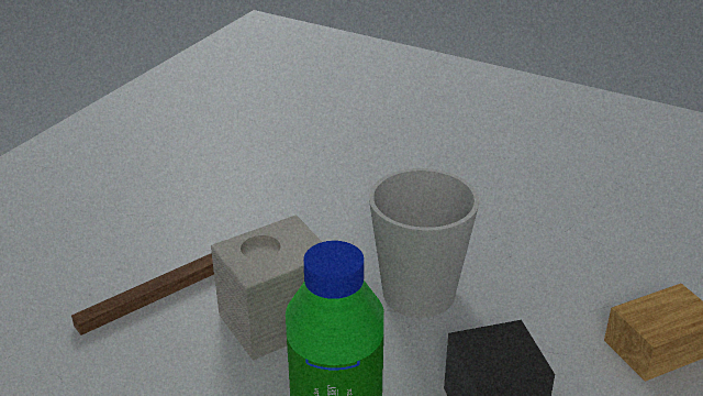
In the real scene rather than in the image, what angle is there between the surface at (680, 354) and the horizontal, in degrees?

90 degrees

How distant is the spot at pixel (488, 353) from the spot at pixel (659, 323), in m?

0.117 metres

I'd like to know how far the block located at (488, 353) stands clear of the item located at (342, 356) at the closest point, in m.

0.042 metres

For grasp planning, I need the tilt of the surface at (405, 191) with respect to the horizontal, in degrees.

82 degrees

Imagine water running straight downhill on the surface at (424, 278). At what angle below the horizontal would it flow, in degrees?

82 degrees

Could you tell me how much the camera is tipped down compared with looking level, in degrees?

34 degrees

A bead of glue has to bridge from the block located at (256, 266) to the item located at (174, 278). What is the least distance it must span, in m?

0.038 metres

